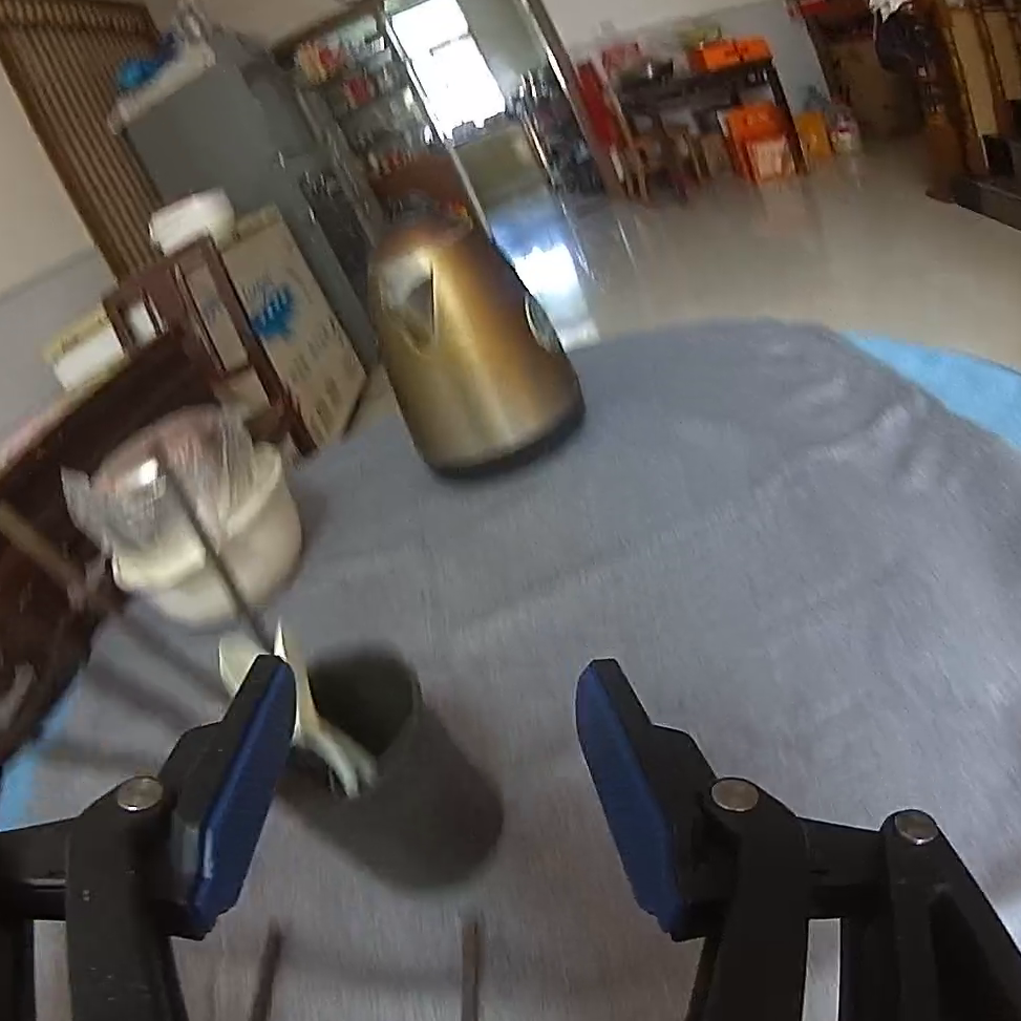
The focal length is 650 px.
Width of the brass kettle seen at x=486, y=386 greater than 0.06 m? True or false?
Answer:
True
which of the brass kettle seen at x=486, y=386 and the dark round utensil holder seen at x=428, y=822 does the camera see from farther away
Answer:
The brass kettle
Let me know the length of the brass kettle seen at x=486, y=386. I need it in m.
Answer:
0.210 m
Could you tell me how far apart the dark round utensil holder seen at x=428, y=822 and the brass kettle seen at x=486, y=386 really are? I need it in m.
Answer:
0.336 m
